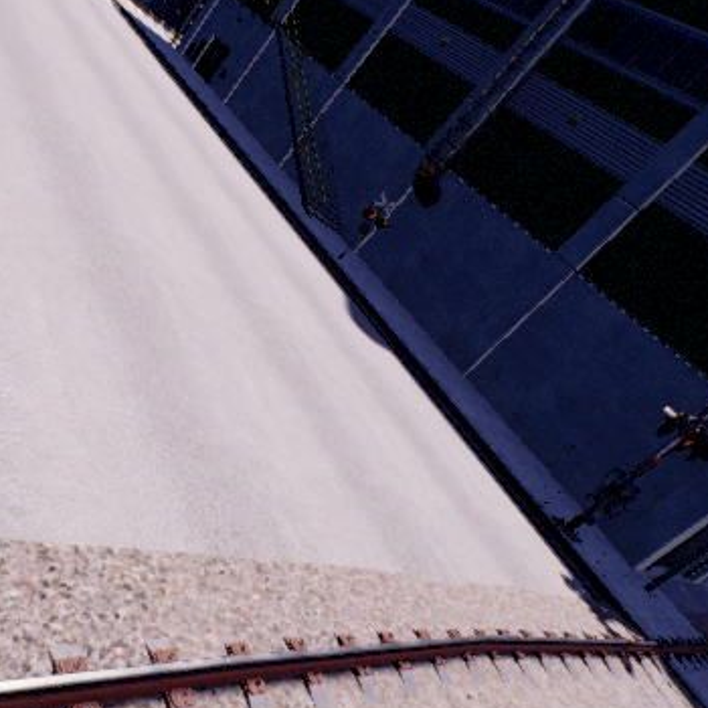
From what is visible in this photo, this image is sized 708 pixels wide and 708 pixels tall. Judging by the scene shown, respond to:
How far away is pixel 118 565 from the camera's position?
16.6 ft

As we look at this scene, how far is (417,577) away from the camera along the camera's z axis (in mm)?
9313

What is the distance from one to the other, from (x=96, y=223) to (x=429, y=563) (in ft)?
25.4

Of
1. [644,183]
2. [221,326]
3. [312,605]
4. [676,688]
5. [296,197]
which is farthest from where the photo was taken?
[296,197]

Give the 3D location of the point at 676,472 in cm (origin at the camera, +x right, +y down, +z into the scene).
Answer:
(870, 333, 1948)

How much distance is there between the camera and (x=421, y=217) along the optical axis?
27213mm

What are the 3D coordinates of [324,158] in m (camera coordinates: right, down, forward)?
(-1.62, -9.14, 30.99)

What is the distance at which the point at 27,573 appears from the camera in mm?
4282

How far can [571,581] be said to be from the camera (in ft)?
48.5

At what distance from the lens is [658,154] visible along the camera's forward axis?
22.3m

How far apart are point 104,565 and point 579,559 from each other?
13.4m

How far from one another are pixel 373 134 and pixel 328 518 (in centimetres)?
2473

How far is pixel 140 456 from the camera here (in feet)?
21.6

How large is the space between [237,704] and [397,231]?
79.8 ft

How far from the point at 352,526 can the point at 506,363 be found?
15.3 meters

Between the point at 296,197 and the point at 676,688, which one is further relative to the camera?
the point at 296,197

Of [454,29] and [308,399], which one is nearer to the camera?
[308,399]

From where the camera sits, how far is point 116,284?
9.35m

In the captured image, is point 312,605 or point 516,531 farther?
point 516,531

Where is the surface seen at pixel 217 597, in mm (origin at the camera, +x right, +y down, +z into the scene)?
(-1253, 2202, 5629)

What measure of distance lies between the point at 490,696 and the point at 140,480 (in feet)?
16.6

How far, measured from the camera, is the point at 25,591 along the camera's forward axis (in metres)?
4.13

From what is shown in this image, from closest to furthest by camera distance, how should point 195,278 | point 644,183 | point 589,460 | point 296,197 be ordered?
point 195,278, point 589,460, point 644,183, point 296,197
